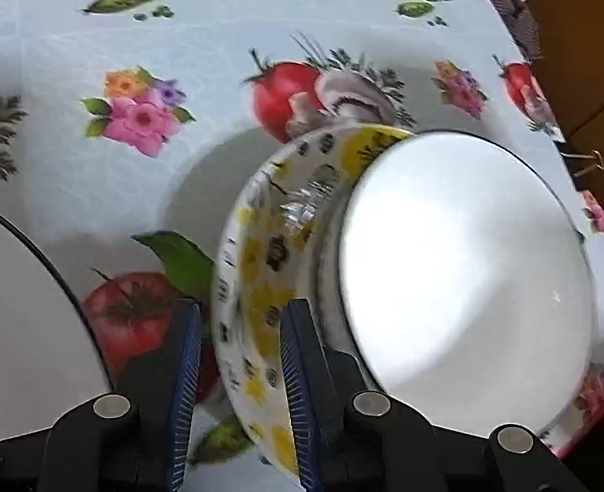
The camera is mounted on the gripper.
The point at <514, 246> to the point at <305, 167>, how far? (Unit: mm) 98 millimetres
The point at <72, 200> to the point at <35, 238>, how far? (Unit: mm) 26 millimetres
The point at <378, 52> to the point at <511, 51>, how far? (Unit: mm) 173 millimetres
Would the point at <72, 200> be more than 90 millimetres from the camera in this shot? yep
